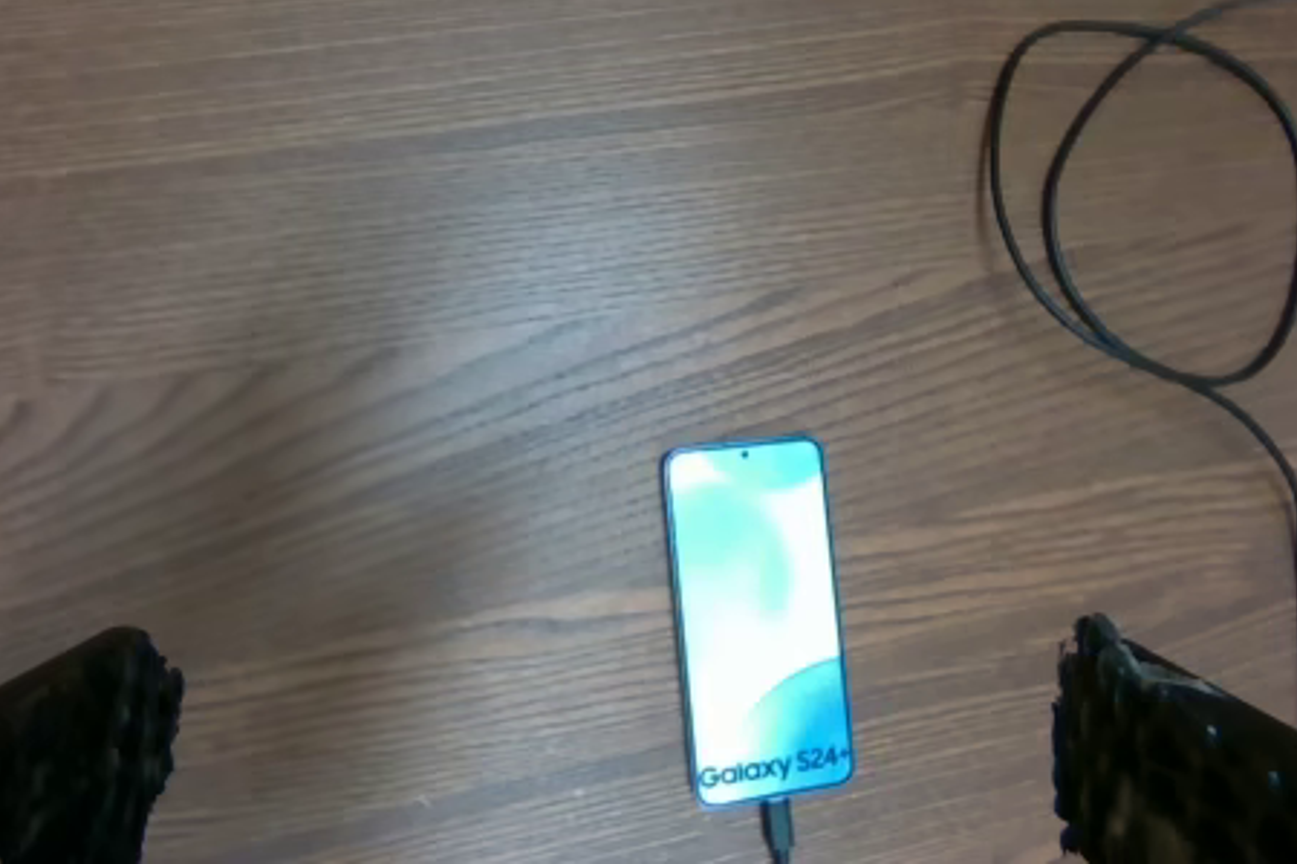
Q: Give your best guess for how wide the phone is.
A: 0.073 m.
Q: The phone — how long is it?
A: 0.156 m.
Q: How far is the phone from where the picture was taken?
A: 0.424 m.
